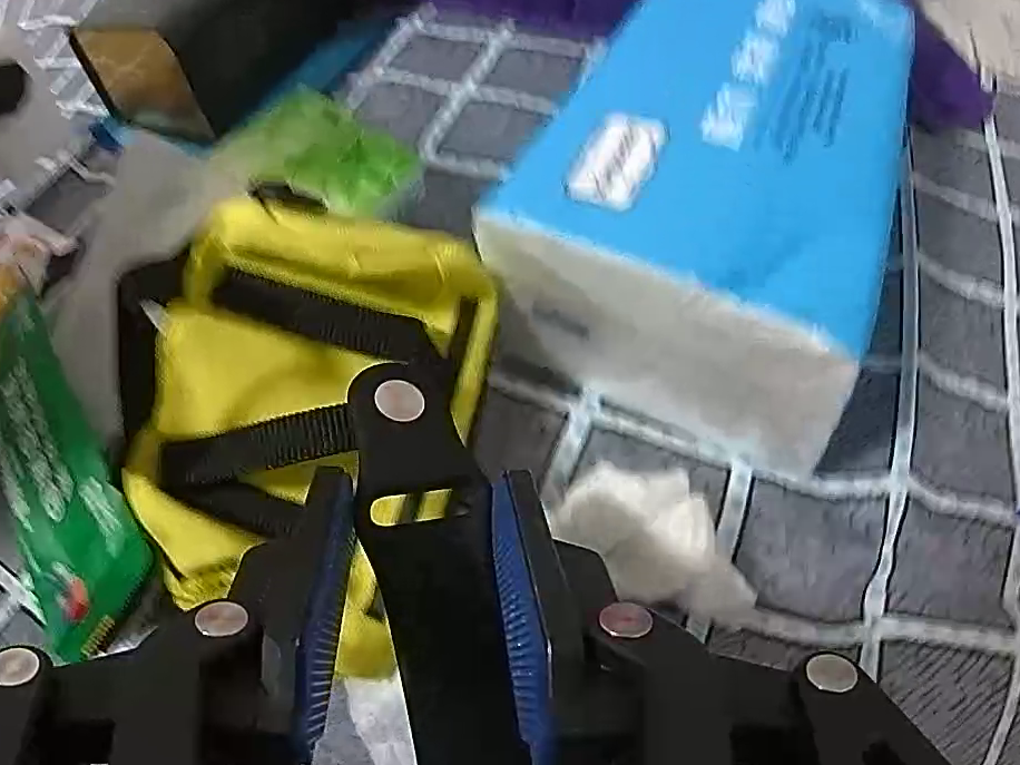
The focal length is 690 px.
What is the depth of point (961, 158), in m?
0.192
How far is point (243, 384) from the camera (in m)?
0.154
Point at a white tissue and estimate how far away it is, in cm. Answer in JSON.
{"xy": [653, 529], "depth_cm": 12.8}
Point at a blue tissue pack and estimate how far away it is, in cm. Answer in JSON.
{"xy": [689, 243], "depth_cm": 12.6}
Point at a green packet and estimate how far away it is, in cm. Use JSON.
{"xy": [84, 549], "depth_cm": 15.5}
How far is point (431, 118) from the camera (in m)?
0.254
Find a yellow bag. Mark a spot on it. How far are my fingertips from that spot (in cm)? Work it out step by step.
Where the fingertips would meet: pixel (428, 503), depth ~ 12.9 cm
Yellow bag: pixel (244, 337), depth ~ 15.7 cm
Forward = object depth - fingertip depth = 15.7 - 12.9 = 2.8 cm
Right of the fingertips ~ -4.3 cm
Down from the fingertips ~ -3.1 cm
Distance = sqrt(forward**2 + right**2 + down**2) = sqrt(2.8**2 + (-4.3)**2 + (-3.1)**2) = 6.0 cm
